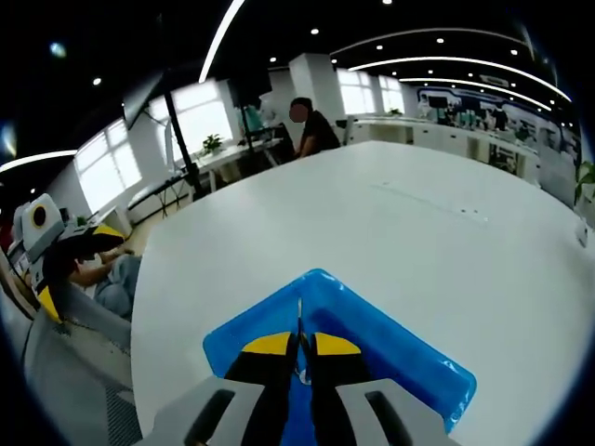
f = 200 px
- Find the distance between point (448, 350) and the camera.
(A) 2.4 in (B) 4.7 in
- B
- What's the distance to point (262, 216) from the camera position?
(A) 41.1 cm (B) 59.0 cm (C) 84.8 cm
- A
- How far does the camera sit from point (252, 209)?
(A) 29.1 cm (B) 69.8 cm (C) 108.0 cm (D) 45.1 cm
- D
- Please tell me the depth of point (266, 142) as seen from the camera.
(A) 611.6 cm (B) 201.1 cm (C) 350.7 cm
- B
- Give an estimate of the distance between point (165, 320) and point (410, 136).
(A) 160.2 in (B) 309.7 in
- A
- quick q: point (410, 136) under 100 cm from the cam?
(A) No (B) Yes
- A
